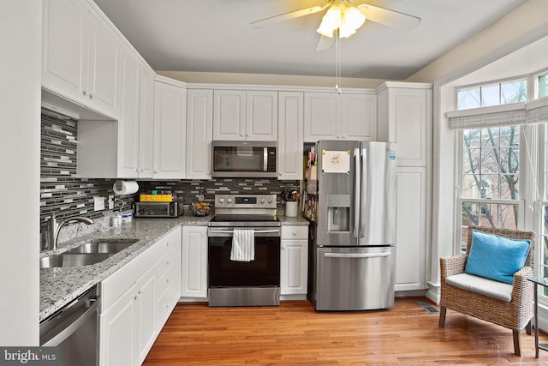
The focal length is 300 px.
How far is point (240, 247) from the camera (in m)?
2.896
